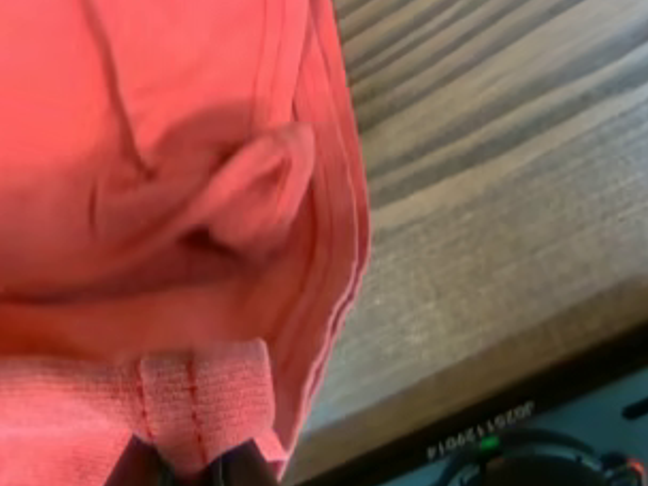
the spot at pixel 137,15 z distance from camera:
233 mm.
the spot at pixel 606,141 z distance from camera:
265 mm.
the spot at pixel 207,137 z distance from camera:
250 mm.
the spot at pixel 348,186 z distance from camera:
256 mm.
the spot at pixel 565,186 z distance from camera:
271 mm.
